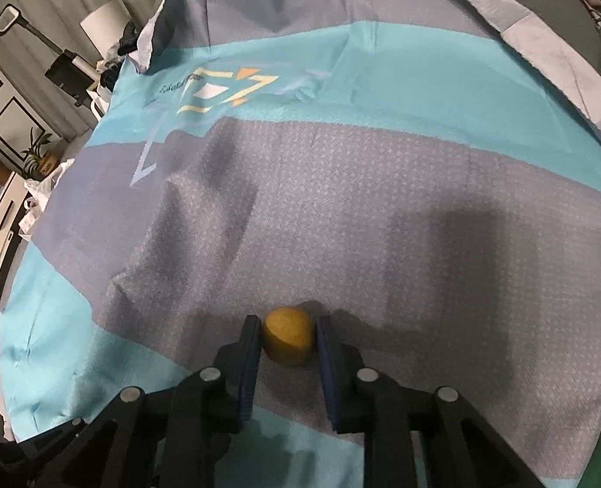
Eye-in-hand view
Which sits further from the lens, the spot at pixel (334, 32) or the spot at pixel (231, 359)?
My answer is the spot at pixel (334, 32).
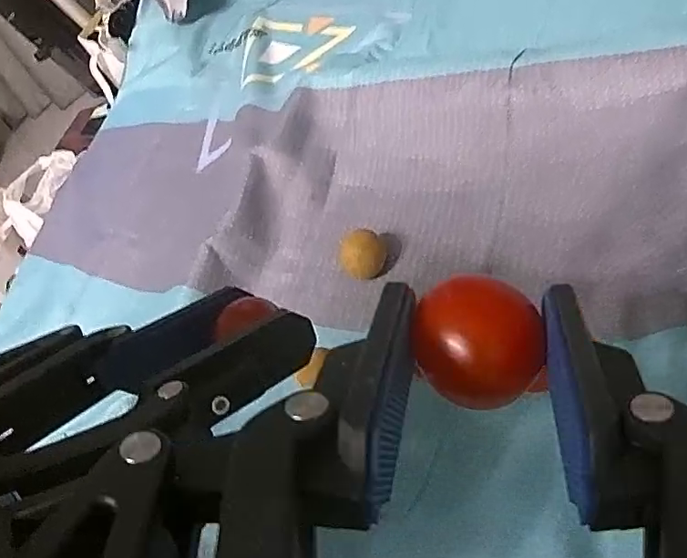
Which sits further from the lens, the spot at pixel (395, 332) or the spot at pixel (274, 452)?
My answer is the spot at pixel (395, 332).
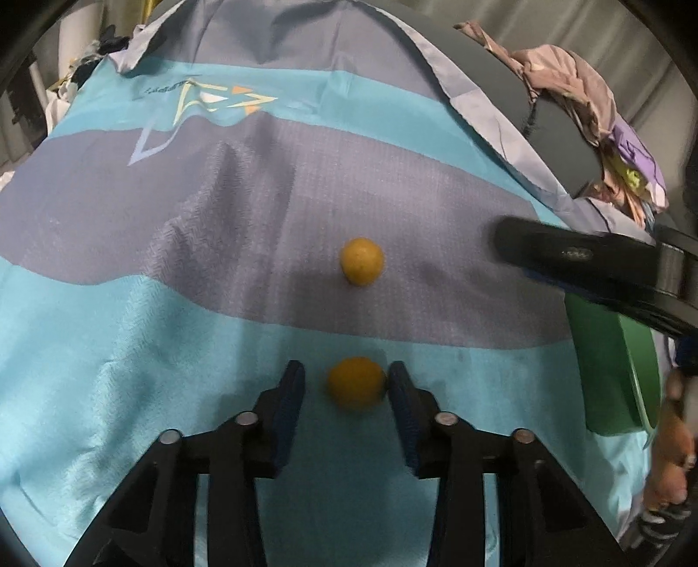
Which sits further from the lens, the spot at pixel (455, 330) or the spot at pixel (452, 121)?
My answer is the spot at pixel (452, 121).
